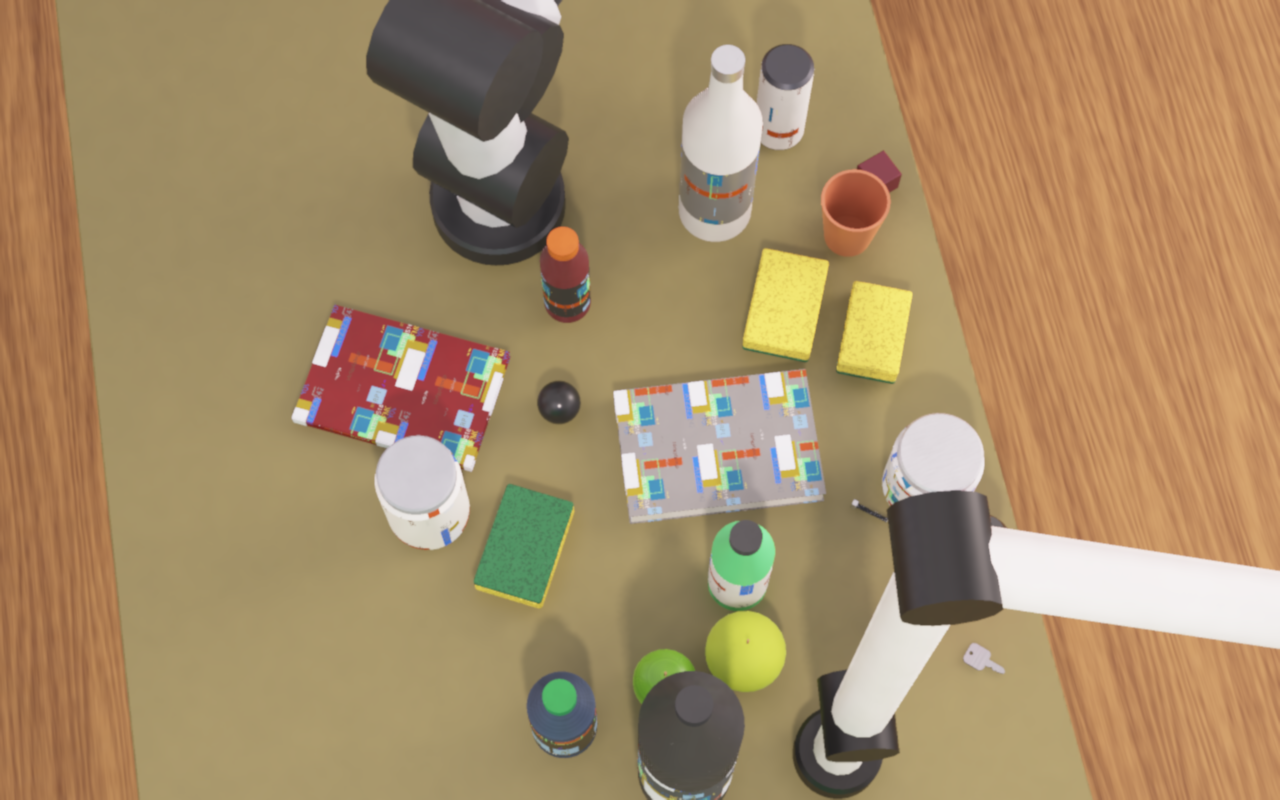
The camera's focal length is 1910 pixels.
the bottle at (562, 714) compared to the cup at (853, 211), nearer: the bottle
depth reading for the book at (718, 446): 1.88 m
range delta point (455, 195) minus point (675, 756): 0.42 m
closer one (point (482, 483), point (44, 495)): point (482, 483)
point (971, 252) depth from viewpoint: 2.91 m
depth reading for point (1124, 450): 2.80 m
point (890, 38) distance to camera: 3.04 m
